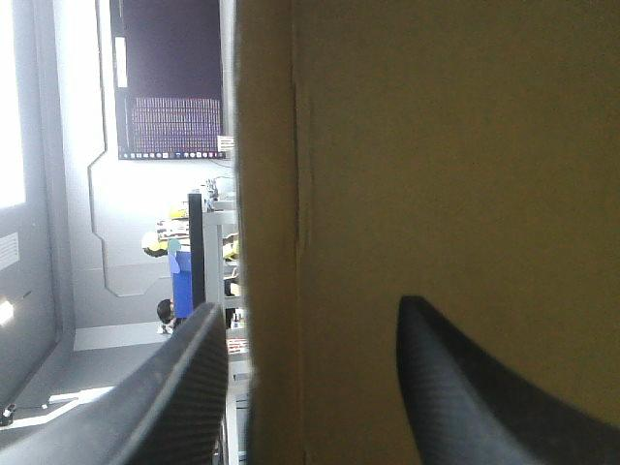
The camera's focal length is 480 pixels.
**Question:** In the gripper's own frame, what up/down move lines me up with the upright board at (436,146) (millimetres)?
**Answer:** Up 36 millimetres.

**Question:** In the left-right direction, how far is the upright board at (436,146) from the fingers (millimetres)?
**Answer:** Right 41 millimetres.

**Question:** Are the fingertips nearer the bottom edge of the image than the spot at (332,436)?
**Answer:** No.

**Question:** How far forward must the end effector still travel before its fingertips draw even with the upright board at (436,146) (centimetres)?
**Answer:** About 5.1 centimetres.

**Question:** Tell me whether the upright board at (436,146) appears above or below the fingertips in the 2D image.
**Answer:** Above.

